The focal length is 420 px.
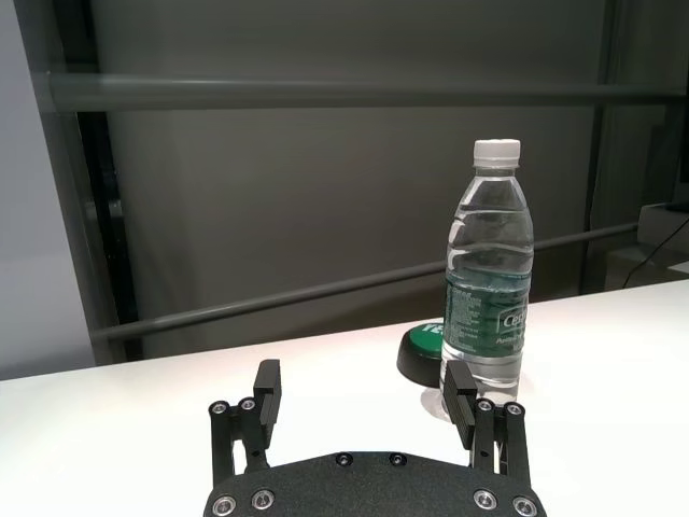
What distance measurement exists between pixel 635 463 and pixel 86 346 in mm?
530

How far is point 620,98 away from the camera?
977mm

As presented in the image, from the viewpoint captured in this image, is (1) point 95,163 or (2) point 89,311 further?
(1) point 95,163

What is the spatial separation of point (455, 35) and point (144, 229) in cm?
81.5

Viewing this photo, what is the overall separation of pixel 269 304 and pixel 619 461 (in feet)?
1.80

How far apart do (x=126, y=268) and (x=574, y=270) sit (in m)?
1.32

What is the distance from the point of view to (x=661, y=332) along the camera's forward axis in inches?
19.56

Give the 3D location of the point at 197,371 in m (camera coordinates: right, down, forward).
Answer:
(-0.150, 0.118, 0.440)

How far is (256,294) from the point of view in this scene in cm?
93.2

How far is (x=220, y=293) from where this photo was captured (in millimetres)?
897

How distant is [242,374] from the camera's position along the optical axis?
43.4 cm

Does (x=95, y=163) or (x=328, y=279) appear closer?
(x=95, y=163)

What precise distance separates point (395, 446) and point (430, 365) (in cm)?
9.3

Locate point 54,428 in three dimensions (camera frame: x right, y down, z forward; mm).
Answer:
(-244, 145, 355)

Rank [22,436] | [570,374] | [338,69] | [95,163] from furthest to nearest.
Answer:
[338,69] → [95,163] → [570,374] → [22,436]

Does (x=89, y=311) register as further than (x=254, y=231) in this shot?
No

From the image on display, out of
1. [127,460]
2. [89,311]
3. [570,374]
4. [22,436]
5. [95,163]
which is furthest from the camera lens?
[95,163]

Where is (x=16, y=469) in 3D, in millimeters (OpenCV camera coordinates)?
(-242, 158, 312)

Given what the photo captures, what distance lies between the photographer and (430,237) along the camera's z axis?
3.558 feet

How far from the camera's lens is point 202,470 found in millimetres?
307

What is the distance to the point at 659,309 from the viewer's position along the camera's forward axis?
559 millimetres

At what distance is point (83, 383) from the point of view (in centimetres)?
41.9

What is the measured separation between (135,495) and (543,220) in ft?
4.08
